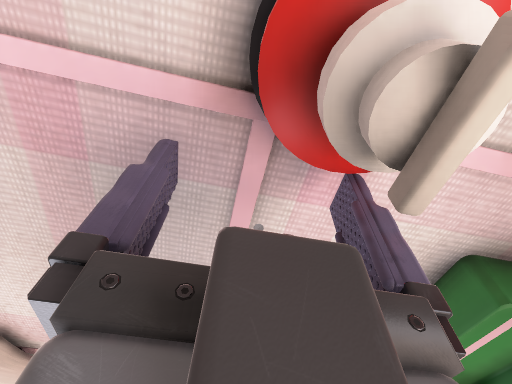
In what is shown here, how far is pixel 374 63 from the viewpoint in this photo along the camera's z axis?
7.7 centimetres

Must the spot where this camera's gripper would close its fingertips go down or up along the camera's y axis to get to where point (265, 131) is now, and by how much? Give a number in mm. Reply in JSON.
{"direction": "up", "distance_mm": 29}

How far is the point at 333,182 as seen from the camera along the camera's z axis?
195 millimetres

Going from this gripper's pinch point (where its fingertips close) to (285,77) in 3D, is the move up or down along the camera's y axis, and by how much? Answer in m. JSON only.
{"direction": "up", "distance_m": 0.038}

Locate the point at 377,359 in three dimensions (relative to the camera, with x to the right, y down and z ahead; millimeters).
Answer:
(18, 25, 40)

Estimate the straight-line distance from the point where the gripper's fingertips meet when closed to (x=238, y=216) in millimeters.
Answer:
63

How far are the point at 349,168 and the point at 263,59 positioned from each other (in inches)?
2.68

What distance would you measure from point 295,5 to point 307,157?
0.212 feet

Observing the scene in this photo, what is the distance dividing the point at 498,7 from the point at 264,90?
0.293 feet

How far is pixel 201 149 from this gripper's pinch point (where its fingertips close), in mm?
50

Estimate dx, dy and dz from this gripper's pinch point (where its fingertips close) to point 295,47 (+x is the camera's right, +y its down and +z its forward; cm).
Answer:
(1.3, -4.6, -5.5)

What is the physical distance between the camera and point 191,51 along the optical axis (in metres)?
0.147

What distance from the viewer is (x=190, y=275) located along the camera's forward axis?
0.070 metres

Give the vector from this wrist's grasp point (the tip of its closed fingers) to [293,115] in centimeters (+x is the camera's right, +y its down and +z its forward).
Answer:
(1.4, -2.5, -3.9)

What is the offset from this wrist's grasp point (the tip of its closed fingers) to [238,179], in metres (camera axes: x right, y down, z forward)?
(-0.015, 0.000, 0.038)

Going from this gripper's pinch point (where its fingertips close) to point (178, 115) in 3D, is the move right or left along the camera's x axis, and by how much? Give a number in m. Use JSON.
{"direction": "left", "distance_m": 0.051}

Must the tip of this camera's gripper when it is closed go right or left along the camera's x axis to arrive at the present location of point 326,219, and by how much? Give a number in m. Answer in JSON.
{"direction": "right", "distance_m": 0.055}

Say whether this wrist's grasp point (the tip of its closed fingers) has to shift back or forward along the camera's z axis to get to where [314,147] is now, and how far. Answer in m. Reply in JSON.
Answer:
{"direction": "back", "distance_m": 0.030}

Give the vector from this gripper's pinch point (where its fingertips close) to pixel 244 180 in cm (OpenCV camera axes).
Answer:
(-1.0, 0.1, 3.3)

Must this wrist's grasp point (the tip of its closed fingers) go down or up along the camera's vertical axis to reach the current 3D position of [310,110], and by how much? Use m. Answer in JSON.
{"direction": "up", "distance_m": 0.026}
